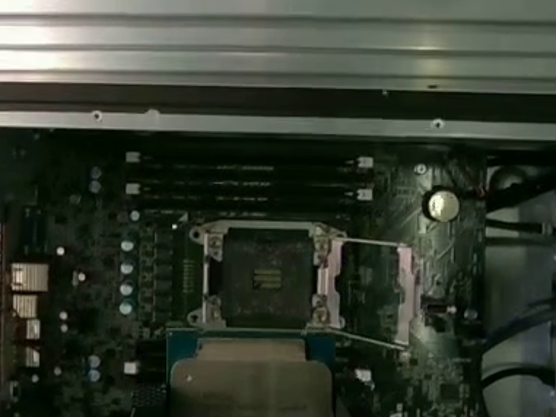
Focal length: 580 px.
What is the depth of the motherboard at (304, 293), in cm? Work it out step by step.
Actual size: about 30.2 cm
Endpoints: (9, 286), (480, 298)
Size in pixels = sqrt((480 - 9)^2 + (298 - 286)^2) = 471 px
Distance from the camera = focal length * actual size / size in pixels = 580 * 30.2 / 471 = 37.2 cm
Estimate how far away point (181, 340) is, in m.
0.154
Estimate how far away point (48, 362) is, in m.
0.379
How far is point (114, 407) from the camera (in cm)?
38.4
